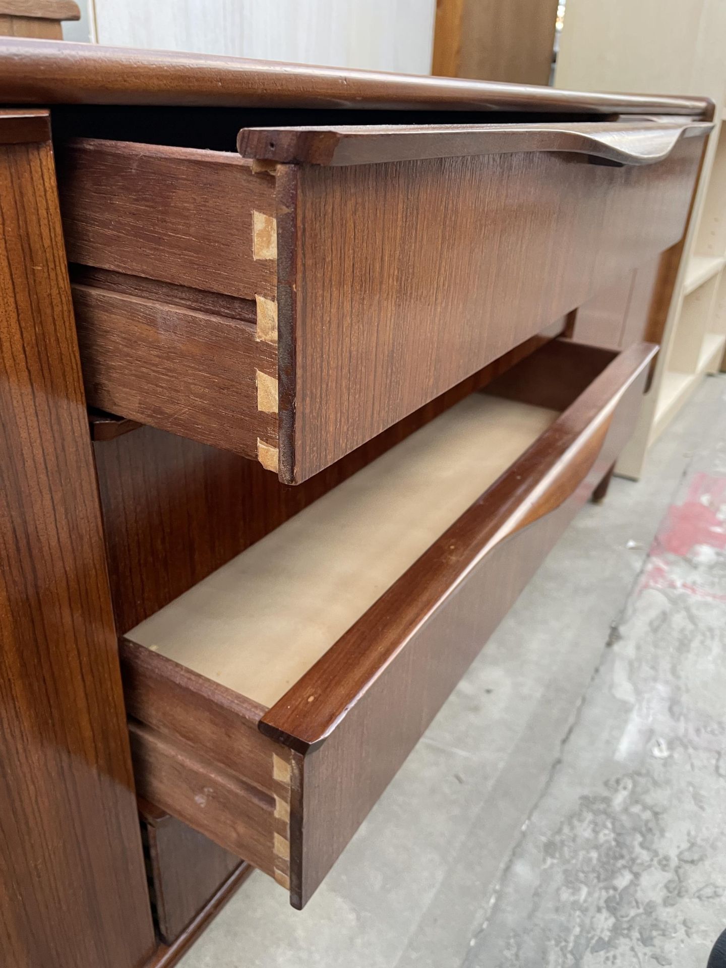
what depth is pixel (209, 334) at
1.001 m
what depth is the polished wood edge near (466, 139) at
1.035 m
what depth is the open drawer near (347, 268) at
0.983 m
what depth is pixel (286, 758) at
1.144 m
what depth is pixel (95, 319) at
1.073 m
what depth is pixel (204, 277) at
0.983 m
